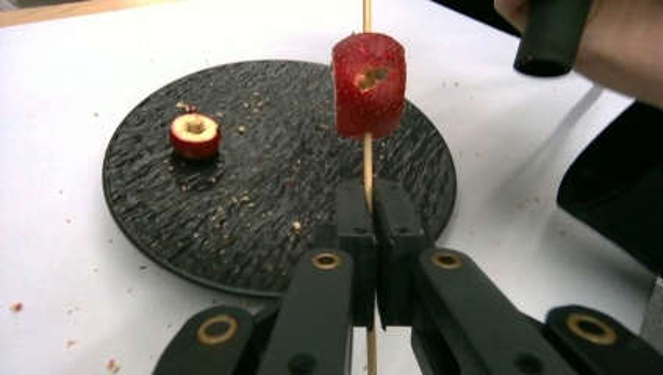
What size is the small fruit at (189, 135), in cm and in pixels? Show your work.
True size ≈ 2.8 cm
Endpoints: (169, 135), (219, 135)
Size in pixels = 219 - 169 = 50 px
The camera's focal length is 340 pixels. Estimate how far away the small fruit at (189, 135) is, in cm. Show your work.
Distance = focal length * true size / size in pixels = 340 * 2.8 / 50 = 19.0 cm
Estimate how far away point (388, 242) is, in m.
0.077
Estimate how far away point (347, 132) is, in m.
0.099
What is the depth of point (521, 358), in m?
0.047
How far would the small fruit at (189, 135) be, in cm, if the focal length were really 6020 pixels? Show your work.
Distance = focal length * true size / size in pixels = 6020 * 2.8 / 50 = 337.1 cm
